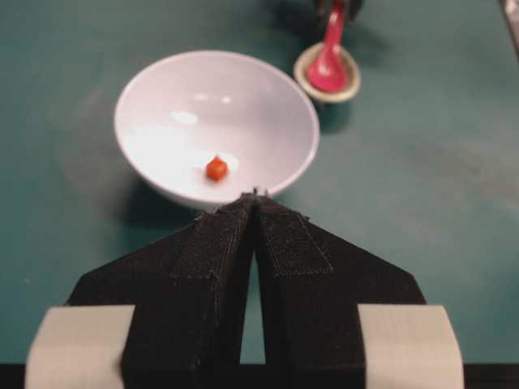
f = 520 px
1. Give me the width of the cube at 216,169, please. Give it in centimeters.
1.4 centimeters
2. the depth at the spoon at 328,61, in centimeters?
36.2 centimeters
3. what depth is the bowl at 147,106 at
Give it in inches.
11.8 inches
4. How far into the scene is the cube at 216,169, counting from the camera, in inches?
11.7 inches
